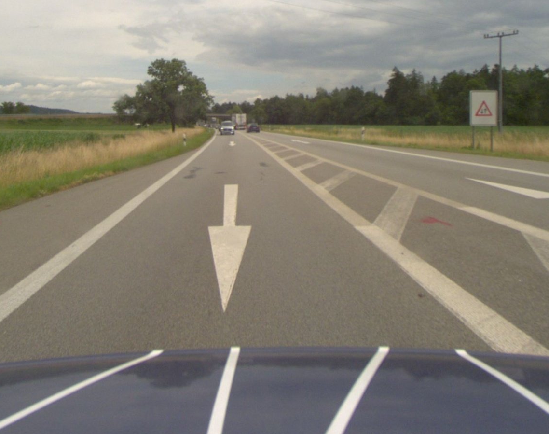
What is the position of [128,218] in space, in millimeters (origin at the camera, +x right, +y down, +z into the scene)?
(-2631, 32, 7790)

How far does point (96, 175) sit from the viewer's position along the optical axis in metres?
13.0

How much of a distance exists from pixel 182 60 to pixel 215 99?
312 inches

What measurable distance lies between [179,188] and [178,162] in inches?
306

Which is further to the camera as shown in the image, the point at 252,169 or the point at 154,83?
the point at 154,83

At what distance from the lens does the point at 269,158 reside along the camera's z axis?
746 inches

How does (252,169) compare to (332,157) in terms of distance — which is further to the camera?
(332,157)

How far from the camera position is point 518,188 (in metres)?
9.95

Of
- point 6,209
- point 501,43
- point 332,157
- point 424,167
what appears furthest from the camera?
point 501,43

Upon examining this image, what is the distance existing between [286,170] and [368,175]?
269cm

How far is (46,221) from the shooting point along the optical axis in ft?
25.1

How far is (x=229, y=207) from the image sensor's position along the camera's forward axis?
8.70 m

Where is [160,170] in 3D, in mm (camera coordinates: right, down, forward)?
(-4207, -1675, 15769)

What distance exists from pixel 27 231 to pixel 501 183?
9888 mm

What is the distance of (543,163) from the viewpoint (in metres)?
14.0

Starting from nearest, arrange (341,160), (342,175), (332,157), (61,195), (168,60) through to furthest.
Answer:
1. (61,195)
2. (342,175)
3. (341,160)
4. (332,157)
5. (168,60)

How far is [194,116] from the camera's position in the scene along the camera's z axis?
62.1 metres

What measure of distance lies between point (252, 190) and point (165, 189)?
2466 millimetres

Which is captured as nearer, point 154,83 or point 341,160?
point 341,160

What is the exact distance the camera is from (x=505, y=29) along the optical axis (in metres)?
46.5

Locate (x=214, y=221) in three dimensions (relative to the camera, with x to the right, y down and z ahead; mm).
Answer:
(-1041, 54, 7519)

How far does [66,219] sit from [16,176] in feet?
23.4

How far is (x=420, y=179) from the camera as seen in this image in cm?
1158
